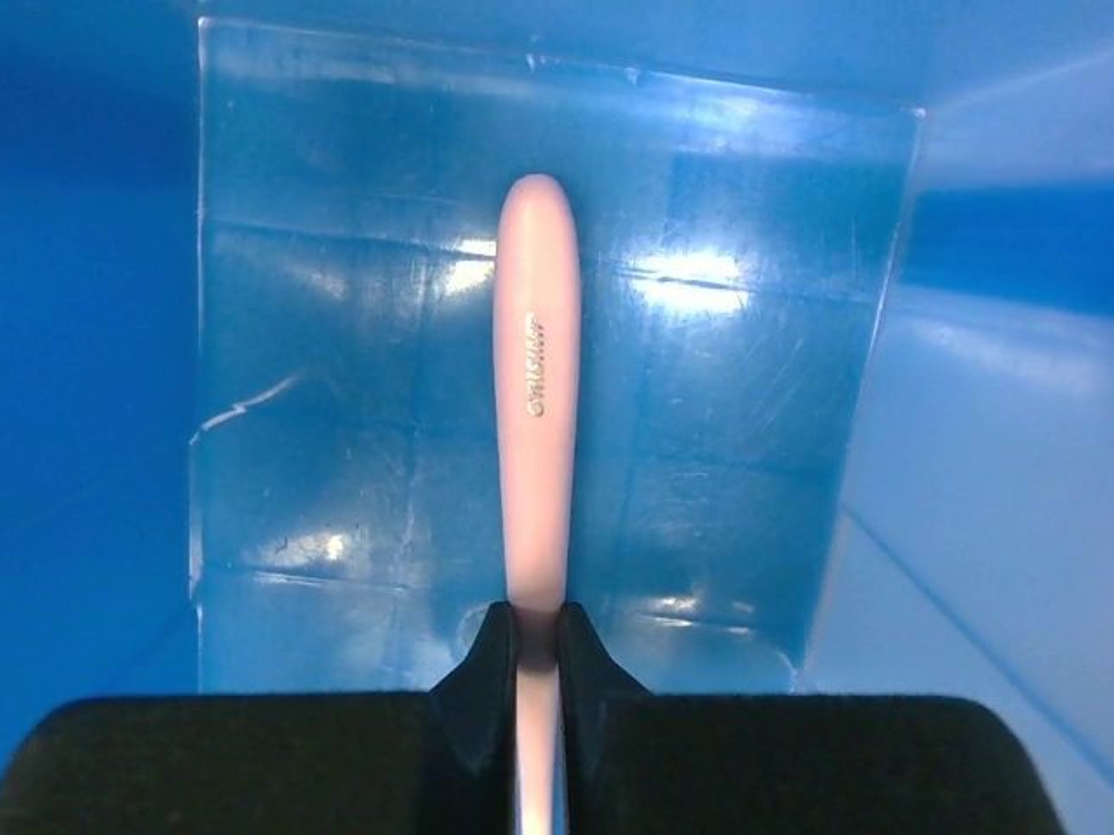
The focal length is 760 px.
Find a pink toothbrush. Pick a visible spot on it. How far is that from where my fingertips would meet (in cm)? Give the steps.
Where the fingertips would meet: at (540, 613), depth ~ 14.6 cm
Pink toothbrush: at (536, 270), depth ~ 12.3 cm
Ahead = object depth - fingertip depth = 12.3 - 14.6 = -2.3 cm
Right of the fingertips ~ 0.0 cm
Down from the fingertips ~ -6.1 cm
Total distance = sqrt(ahead**2 + right**2 + down**2) = sqrt((-2.3)**2 + 0.0**2 + (-6.1)**2) = 6.5 cm
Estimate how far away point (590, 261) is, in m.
0.14
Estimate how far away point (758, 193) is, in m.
0.13
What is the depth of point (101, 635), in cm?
12.2
